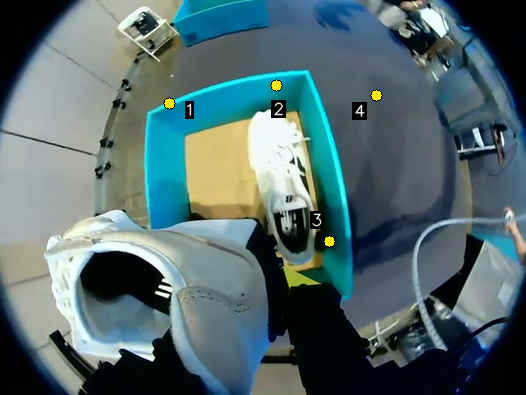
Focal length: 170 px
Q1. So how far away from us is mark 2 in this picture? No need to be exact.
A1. 26 centimetres

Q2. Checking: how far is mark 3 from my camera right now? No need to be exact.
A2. 30 centimetres

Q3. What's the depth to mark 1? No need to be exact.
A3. 24 centimetres

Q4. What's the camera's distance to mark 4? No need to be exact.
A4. 34 centimetres

